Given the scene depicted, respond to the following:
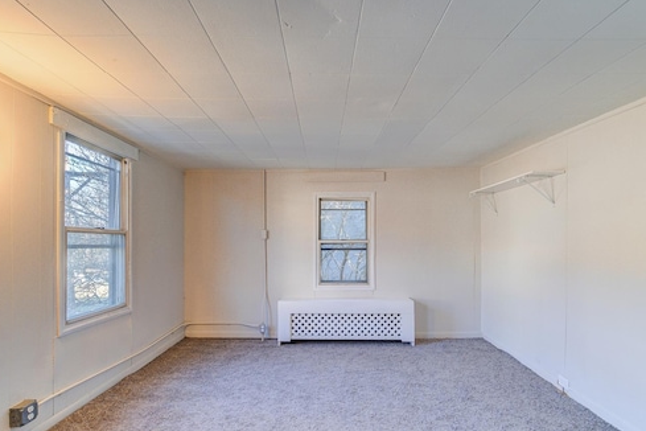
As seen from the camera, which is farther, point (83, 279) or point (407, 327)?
point (407, 327)

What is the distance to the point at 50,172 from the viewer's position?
7.82 feet

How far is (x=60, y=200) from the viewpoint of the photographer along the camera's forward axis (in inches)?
95.8

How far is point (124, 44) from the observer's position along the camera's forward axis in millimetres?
1673

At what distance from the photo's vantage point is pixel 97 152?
2939 millimetres

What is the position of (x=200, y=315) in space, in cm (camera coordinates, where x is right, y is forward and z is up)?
(-161, 445, -133)

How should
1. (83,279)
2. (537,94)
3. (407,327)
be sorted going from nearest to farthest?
(537,94) < (83,279) < (407,327)

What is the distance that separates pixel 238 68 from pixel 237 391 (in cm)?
247

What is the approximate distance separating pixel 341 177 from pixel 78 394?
3368mm

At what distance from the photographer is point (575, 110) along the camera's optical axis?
2.32 meters

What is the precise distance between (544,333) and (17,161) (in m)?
4.21

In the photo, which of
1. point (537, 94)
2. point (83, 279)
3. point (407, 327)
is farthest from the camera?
point (407, 327)

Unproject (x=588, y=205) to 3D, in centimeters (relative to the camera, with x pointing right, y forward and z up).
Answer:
(203, 247, 7)

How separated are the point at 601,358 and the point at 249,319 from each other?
12.1 feet

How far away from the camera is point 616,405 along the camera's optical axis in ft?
6.95

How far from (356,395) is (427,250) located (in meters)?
2.24

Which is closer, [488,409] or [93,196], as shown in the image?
[488,409]

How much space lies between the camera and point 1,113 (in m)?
2.07

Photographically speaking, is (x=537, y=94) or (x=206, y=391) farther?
(x=206, y=391)

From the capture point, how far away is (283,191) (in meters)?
4.52

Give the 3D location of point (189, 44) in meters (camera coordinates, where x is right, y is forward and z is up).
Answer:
(-0.61, 1.66, 0.79)

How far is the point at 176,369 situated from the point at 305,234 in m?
2.11

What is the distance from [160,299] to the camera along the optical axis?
3.84 metres
